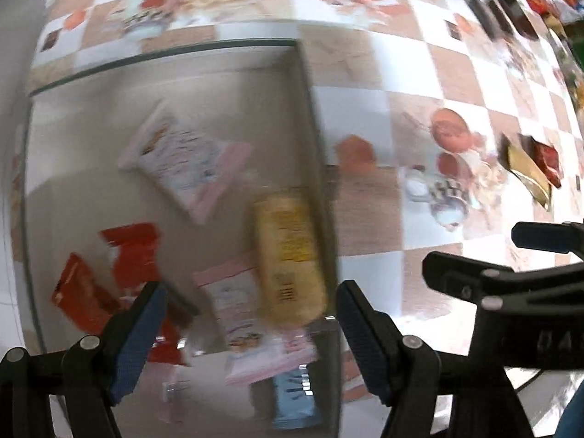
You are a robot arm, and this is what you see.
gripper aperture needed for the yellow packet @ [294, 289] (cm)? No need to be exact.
3 centimetres
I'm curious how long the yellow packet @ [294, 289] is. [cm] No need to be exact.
8 centimetres
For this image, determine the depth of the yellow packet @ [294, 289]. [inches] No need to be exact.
6 inches
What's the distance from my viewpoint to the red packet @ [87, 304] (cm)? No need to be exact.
16 centimetres
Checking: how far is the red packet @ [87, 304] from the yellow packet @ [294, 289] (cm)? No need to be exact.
13 centimetres
